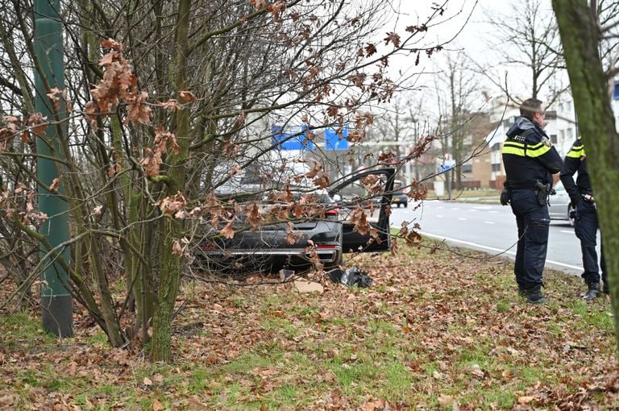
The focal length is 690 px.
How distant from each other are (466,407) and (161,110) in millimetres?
3560

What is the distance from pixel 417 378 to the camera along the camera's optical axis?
5.02m

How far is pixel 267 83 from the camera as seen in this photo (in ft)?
22.3

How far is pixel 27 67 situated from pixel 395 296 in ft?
16.1

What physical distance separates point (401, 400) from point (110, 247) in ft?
15.8

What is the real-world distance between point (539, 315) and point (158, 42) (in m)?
4.48

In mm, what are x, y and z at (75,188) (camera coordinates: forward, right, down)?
(5840, -1969, -146)

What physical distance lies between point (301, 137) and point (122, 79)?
116 inches

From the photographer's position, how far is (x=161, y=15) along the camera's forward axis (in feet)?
19.9

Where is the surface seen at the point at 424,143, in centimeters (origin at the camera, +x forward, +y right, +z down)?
(504, 83, -45)

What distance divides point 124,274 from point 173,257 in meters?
3.60

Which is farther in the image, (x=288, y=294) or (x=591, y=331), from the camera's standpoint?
(x=288, y=294)

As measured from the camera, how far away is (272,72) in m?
6.86

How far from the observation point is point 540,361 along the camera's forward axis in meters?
5.29

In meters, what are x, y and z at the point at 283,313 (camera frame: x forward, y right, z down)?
(7.71, -0.29, 1.20)

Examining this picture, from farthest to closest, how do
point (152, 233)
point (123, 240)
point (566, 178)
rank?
point (566, 178), point (152, 233), point (123, 240)

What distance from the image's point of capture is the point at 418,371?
5.21m

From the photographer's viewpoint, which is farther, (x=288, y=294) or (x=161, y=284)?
(x=288, y=294)

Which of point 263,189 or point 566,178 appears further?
point 566,178

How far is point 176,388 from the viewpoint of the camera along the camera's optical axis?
5.05m

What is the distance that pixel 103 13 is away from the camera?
5.30 m

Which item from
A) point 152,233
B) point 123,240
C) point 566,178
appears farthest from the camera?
point 566,178

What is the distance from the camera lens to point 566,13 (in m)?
2.21
